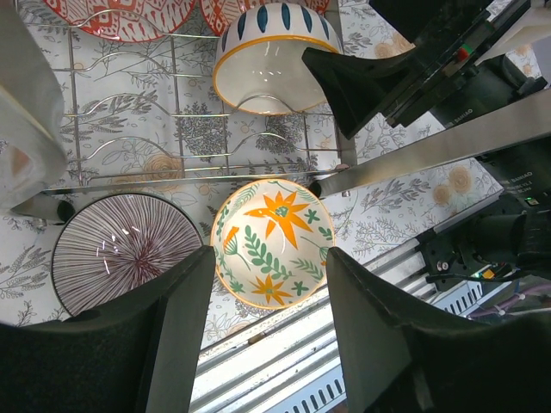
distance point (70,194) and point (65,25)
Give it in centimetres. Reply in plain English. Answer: Point (70,194) and point (65,25) are 16.3 cm apart.
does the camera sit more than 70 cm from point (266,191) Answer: No
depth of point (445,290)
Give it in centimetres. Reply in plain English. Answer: The camera is separated from point (445,290) by 43.5 cm.
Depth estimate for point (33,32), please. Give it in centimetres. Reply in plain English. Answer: From where the picture was taken, point (33,32) is about 30.9 cm away.
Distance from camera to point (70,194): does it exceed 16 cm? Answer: Yes
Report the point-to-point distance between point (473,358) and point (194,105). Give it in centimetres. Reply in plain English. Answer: distance from point (473,358) to point (194,105) is roughly 35.3 cm
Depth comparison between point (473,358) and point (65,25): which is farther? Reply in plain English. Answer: Comparing point (473,358) with point (65,25), the object at greater depth is point (65,25).
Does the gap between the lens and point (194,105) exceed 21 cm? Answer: Yes
